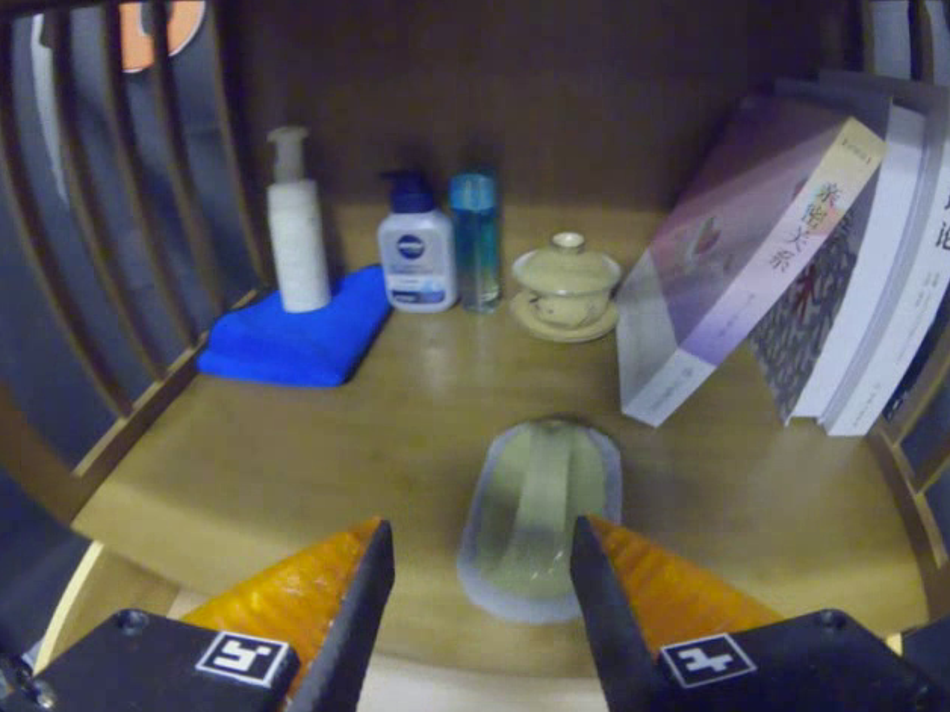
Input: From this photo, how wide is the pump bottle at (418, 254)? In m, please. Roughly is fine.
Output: 0.06 m
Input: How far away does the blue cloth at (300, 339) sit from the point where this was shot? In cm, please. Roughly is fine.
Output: 36 cm
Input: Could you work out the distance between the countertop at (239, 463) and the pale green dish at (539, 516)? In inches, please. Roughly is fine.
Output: 8 in
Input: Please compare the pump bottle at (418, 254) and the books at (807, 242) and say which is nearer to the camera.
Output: The books
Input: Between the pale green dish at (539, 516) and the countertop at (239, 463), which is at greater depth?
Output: The countertop
